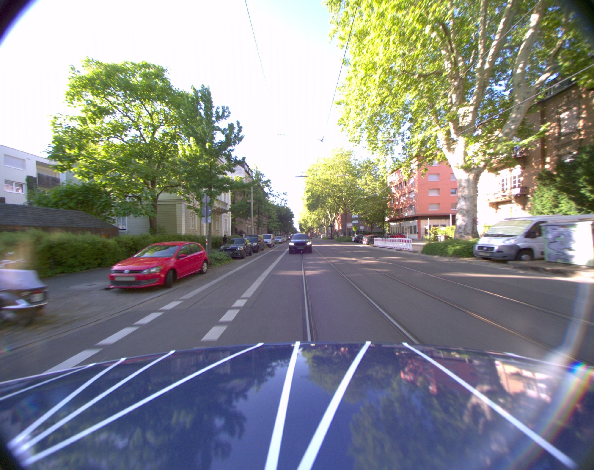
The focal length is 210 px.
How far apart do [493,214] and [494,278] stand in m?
22.6

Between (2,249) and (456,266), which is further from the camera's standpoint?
(456,266)

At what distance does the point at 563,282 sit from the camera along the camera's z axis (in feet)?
22.6

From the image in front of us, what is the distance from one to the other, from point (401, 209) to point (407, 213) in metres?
5.50

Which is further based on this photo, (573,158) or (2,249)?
(573,158)

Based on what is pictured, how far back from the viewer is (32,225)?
8533 millimetres

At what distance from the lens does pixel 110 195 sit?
42.8 ft

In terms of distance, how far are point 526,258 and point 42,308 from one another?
16083 millimetres

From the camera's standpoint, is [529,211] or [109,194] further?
[529,211]

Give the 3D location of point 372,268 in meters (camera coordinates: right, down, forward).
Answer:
(3.67, 1.51, 10.23)

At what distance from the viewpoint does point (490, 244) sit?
34.2 ft

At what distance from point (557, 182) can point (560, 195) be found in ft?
3.15

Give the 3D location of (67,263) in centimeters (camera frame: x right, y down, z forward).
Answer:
(-908, 103, 819)

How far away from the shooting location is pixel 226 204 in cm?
2739

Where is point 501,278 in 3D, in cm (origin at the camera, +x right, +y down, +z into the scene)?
(732, 148, 749)

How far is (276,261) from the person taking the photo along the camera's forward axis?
13796mm

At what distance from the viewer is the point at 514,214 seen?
2173cm

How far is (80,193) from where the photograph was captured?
12.7 meters

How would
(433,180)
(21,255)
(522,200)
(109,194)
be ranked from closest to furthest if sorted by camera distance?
(21,255)
(109,194)
(522,200)
(433,180)

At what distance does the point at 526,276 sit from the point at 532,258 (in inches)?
103

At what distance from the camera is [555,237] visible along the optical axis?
25.2ft

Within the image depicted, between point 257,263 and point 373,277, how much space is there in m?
7.59

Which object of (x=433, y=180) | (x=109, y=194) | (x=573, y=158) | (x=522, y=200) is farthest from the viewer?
(x=433, y=180)
